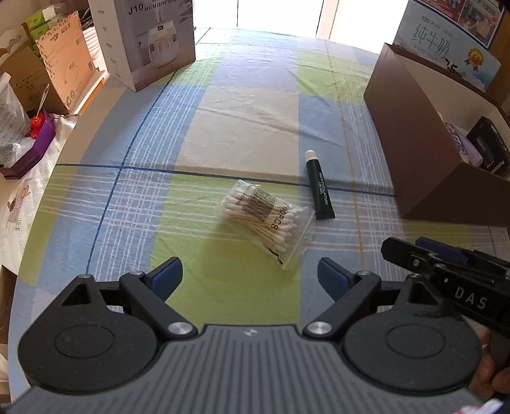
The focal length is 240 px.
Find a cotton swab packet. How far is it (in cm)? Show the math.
Pixel: (277, 224)
Edges: (233, 186), (305, 246)
Apparent size = sqrt((305 - 233)**2 + (246 - 186)**2) = 94 px
Physical size ~ 9.3 cm
Depth = focal length * physical size / apparent size = 240 * 9.3 / 94 = 23.7 cm
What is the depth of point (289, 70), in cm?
38.4
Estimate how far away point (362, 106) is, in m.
0.350
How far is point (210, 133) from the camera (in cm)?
29.5
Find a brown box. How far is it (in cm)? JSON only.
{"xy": [436, 187], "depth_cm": 18.8}
